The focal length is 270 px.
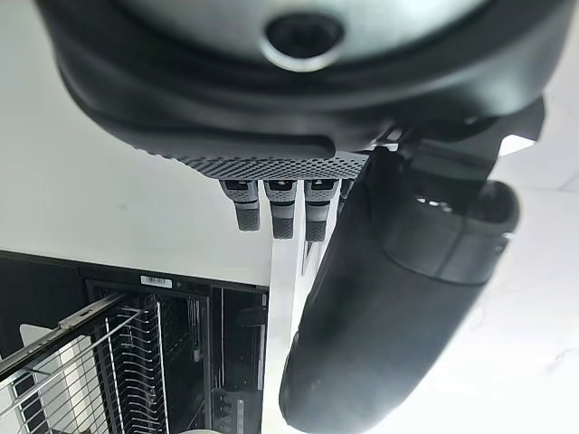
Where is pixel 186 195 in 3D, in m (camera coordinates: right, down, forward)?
(-0.181, -0.050, 0.426)

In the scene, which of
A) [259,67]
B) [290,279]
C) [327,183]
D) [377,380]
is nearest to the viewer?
[259,67]

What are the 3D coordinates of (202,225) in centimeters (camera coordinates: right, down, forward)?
(-16.1, -0.3, 43.6)

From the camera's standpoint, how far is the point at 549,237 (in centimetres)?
67.3

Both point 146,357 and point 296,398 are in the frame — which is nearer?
point 296,398

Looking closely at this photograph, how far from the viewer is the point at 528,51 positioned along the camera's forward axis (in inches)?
1.79

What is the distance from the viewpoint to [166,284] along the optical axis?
0.466 metres

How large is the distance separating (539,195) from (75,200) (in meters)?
0.965

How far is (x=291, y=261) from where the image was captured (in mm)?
403

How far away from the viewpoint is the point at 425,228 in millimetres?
58

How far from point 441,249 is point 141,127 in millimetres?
71

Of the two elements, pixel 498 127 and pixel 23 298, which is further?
pixel 23 298

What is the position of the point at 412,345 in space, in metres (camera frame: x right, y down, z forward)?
(0.028, 0.030, 0.070)

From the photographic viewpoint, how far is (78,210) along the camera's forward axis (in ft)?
1.490

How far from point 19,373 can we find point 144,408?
30.4cm

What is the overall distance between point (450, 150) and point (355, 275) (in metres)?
0.034

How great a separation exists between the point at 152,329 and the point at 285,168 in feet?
1.697

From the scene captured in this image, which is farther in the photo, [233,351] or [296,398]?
[233,351]

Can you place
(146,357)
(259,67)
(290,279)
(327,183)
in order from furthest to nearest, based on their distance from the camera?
(146,357), (290,279), (327,183), (259,67)

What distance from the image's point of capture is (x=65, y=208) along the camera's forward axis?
456 mm

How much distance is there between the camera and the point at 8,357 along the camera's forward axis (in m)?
0.318

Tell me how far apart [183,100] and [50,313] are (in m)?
0.650

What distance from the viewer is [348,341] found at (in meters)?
0.074
